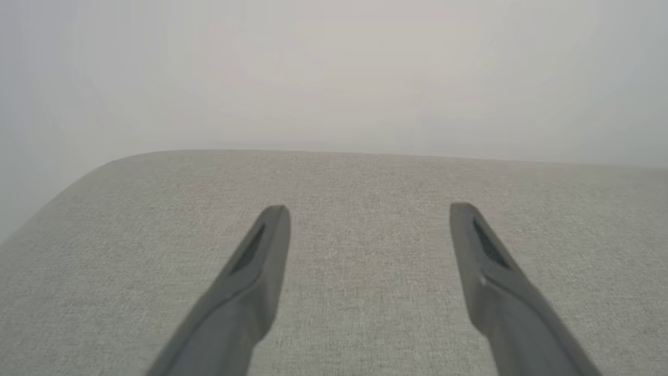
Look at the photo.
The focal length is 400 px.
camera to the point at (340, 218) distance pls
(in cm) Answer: 36.0 cm.
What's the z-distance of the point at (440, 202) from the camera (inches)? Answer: Estimated at 14.8 in.
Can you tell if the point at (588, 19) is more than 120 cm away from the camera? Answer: No.
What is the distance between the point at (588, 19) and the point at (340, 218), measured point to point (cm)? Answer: About 49.0 cm, straight-line.
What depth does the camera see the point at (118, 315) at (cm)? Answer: 28.6 cm from the camera.
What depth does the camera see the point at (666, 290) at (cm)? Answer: 27.8 cm from the camera.
